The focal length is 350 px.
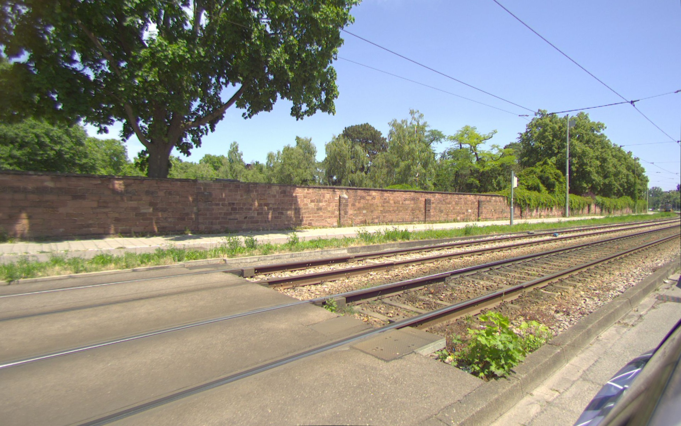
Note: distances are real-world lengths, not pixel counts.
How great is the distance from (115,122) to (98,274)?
325 inches

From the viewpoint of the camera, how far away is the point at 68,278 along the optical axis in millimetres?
6288

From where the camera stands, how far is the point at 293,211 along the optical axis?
16.4 meters

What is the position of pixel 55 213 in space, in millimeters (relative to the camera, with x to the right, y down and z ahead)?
(-8676, 134, 10878)

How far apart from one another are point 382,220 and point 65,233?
1458 cm

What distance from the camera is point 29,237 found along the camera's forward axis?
1049cm

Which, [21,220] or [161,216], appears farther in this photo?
[161,216]

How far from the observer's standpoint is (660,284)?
6.87 m

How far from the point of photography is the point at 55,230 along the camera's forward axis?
35.7 ft

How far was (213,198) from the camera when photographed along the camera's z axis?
14003 millimetres

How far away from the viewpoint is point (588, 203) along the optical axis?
47.7 meters

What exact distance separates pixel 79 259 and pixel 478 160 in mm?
57456

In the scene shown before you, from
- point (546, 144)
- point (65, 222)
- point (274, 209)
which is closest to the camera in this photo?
point (65, 222)

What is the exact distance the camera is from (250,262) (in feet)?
28.2

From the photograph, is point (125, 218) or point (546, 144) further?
point (546, 144)

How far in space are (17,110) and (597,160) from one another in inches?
2506

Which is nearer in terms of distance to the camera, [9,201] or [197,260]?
[197,260]

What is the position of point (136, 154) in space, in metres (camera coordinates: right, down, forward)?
(-9.90, -2.60, 17.44)

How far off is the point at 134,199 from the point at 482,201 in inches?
950

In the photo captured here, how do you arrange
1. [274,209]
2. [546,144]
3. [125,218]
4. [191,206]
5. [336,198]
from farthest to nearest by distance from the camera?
1. [546,144]
2. [336,198]
3. [274,209]
4. [191,206]
5. [125,218]

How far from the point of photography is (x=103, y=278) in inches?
253

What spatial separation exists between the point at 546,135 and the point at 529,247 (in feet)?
175

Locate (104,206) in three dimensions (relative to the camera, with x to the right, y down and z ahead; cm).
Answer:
(-766, -7, 1167)
